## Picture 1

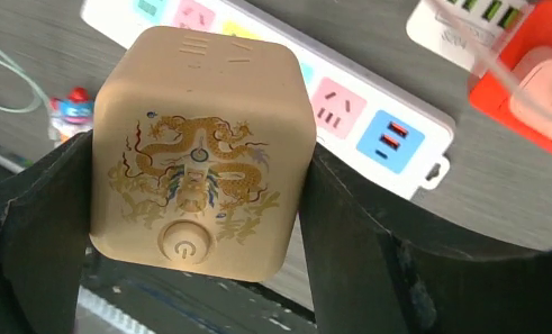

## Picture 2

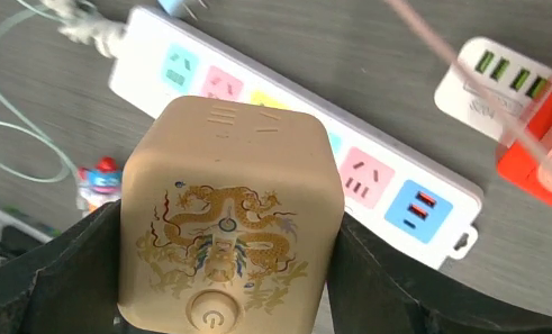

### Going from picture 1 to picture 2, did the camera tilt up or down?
up

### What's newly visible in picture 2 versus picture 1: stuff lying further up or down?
up

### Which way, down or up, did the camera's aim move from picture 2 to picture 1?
down

